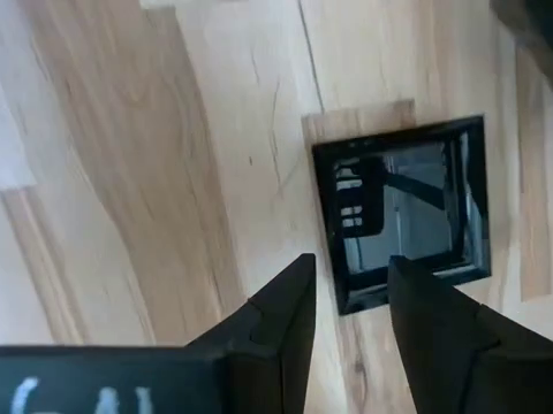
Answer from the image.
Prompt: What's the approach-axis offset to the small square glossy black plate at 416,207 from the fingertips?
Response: 45 mm

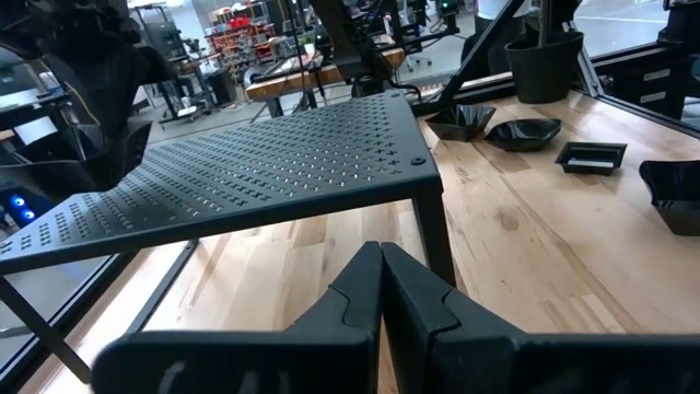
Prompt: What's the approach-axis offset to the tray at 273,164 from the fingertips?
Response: 162 mm

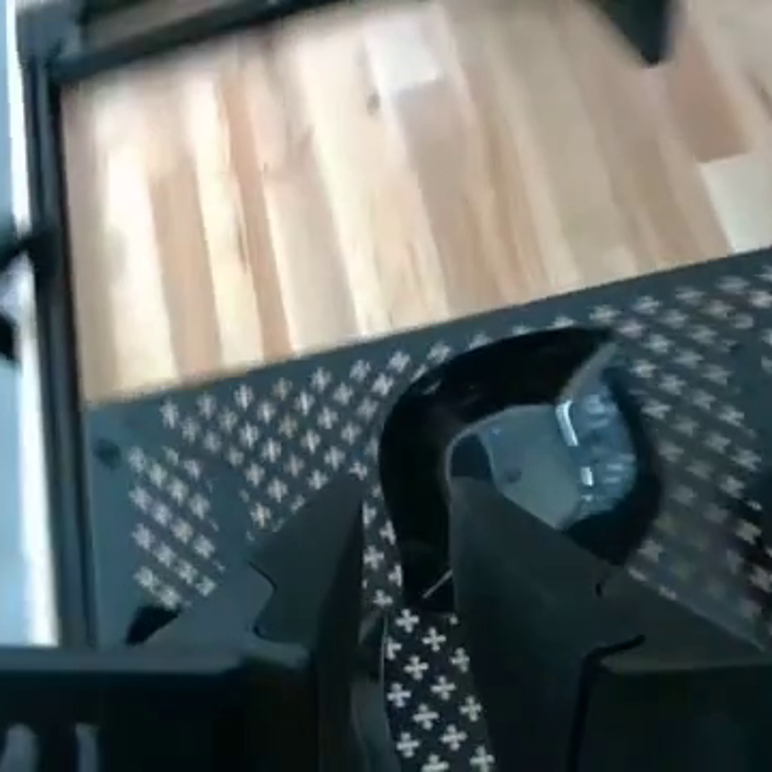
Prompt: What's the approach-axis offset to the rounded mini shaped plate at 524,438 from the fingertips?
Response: 128 mm

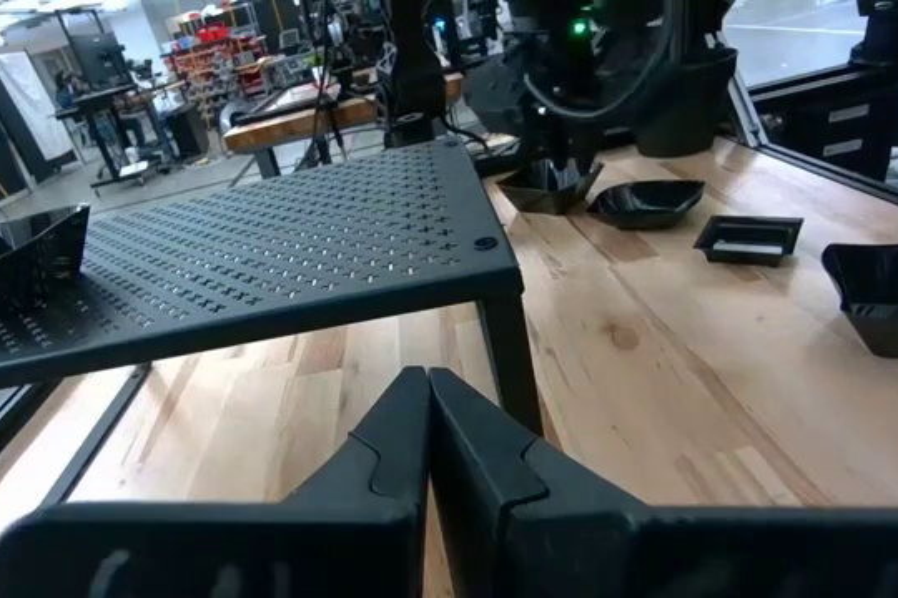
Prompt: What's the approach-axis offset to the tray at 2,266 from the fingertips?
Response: 149 mm

